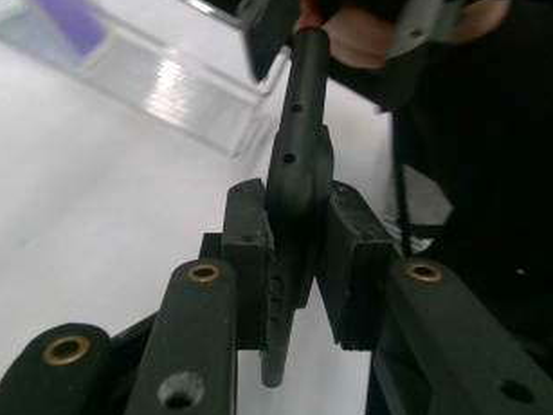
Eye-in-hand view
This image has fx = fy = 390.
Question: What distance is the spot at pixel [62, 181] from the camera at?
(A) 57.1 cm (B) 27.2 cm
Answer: B

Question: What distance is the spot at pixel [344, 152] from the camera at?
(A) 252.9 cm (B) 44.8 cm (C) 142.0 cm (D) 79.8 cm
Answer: B

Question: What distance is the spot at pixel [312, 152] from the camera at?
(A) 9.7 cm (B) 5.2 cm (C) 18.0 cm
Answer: A

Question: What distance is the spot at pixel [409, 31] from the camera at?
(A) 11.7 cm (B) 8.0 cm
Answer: A

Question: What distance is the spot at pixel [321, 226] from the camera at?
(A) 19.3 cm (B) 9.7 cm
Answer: B

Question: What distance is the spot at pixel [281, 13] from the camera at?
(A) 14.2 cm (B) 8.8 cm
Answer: A

